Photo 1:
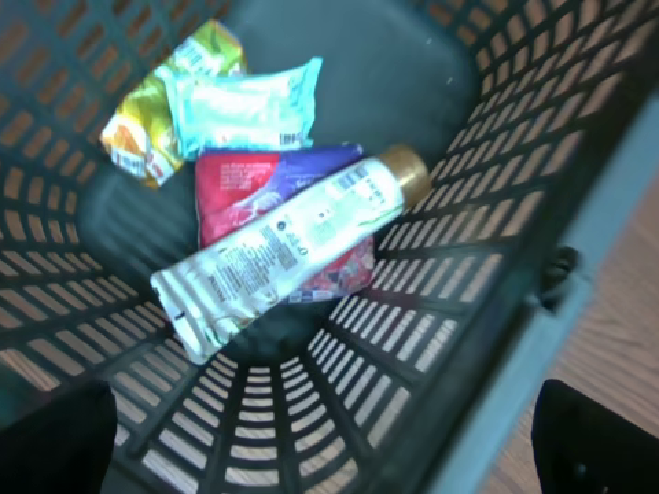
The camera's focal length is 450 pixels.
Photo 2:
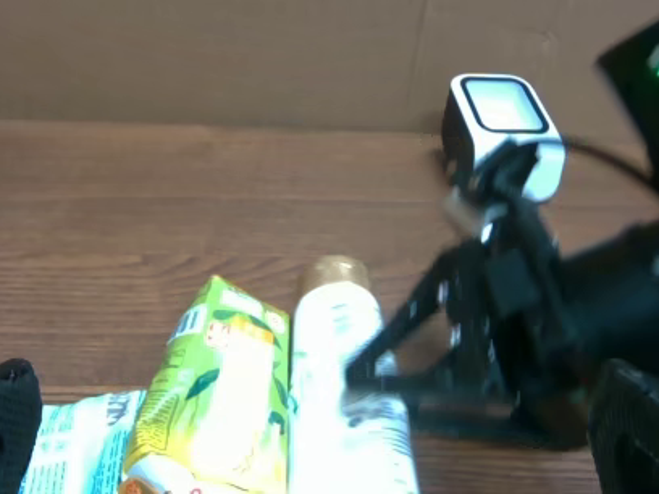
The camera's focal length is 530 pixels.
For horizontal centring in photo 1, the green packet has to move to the right.
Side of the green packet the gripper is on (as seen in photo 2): right
